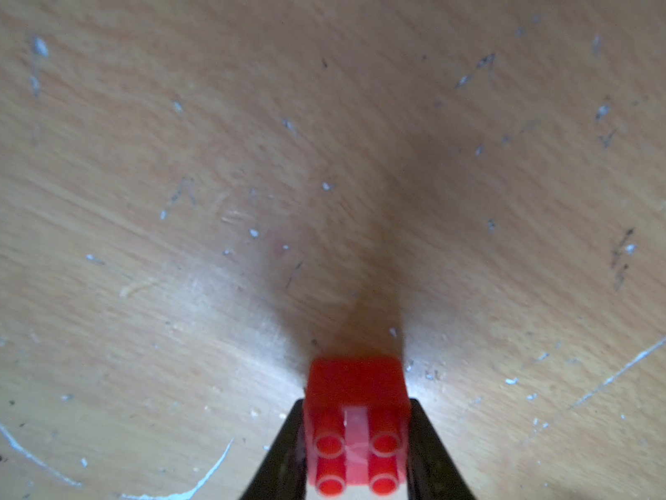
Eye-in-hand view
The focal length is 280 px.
Query: how far away is the spot at 538,337 from the camera in this shot
Tell me briefly.
Result: Close to 95 millimeters.
Query: Camera-to-spot at 499,171 range? Answer in a sentence.
Result: The depth is 78 millimeters.
Query: Not the pixel distance, the real one: how far is the spot at 80,380 from the spot at 474,206? Tell me briefly.
Result: ~145 millimeters
Query: Depth estimate for the spot at 80,380, please. Tell me briefly.
Result: Close to 104 millimeters.
